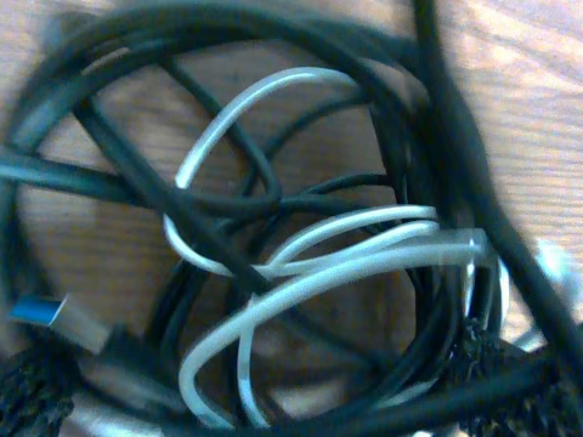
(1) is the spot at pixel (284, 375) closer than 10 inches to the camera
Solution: yes
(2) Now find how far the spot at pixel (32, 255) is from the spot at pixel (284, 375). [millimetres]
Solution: That's roughly 83 millimetres.
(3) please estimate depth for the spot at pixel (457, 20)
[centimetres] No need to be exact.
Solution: Its depth is about 16 centimetres.
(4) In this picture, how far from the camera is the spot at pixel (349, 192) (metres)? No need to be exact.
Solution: 0.14 metres.
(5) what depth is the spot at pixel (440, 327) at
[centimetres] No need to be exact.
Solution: Maybe 12 centimetres.
